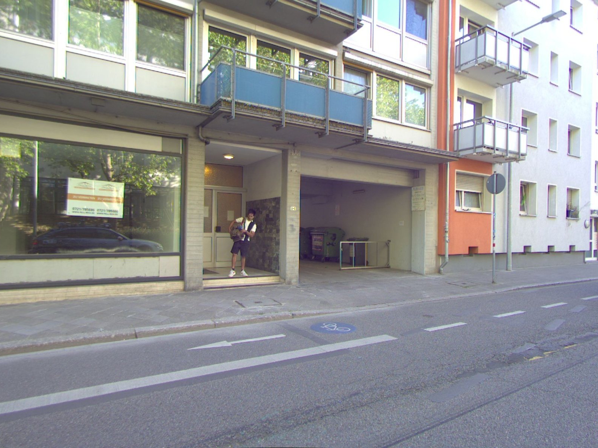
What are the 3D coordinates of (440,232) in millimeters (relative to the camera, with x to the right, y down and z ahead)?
(4710, 263, 12474)

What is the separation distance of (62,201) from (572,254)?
2062 centimetres

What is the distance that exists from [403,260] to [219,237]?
6484mm

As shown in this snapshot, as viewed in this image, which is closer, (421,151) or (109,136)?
(109,136)

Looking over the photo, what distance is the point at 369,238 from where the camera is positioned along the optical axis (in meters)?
14.6

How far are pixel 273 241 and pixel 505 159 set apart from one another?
9627 millimetres

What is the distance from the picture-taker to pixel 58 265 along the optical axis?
6870 millimetres

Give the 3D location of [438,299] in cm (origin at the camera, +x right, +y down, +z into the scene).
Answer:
(319, 166, 856)

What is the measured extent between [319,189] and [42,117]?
1120cm

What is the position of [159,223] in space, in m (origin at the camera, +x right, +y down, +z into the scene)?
(-3.70, -0.01, 9.65)

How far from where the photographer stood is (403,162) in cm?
1173

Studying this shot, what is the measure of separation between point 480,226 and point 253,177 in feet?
28.0

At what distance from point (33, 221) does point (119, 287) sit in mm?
13361

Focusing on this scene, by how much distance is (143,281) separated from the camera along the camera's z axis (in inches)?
301

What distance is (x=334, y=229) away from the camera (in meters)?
15.4

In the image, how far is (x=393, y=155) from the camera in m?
11.4

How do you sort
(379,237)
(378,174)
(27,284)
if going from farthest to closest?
(379,237), (378,174), (27,284)

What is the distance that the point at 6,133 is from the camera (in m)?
6.44

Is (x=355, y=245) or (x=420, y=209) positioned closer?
(x=420, y=209)

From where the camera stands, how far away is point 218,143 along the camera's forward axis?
350 inches

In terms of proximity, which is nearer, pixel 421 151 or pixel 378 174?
pixel 421 151

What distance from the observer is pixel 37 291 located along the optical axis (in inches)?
263

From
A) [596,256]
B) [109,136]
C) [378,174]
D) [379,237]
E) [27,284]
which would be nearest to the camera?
[27,284]
